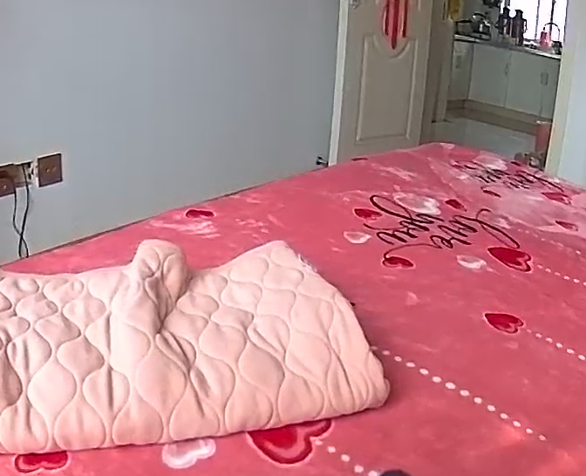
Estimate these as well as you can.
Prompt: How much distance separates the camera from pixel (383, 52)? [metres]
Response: 2.792 metres

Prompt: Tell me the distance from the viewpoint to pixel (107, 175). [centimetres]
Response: 188.8 centimetres

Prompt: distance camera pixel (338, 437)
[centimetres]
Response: 53.5 centimetres

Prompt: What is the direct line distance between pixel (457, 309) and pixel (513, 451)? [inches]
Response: 10.4 inches

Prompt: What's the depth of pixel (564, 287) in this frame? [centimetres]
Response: 89.1 centimetres

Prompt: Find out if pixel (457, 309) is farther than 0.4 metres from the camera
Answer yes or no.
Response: Yes

